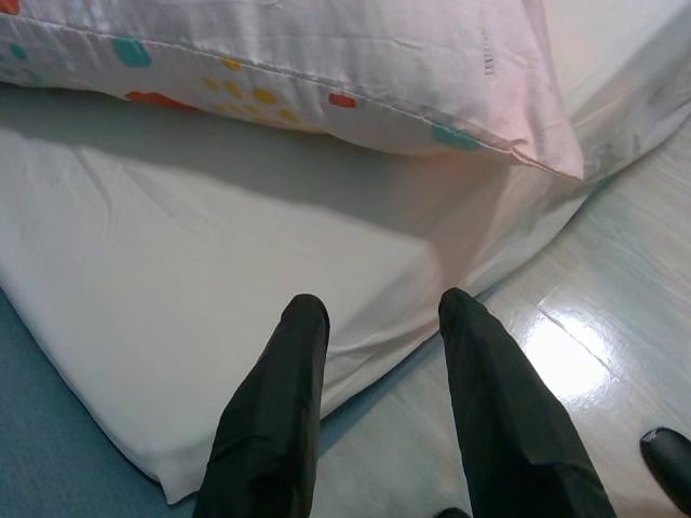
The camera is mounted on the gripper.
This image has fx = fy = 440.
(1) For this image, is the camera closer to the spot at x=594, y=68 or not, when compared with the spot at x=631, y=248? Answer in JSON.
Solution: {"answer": true}
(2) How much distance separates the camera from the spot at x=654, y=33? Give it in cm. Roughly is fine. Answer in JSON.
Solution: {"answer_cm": 36}
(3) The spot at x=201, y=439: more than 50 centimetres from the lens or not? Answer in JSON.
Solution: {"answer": false}
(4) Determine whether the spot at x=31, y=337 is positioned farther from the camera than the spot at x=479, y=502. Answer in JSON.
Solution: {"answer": true}
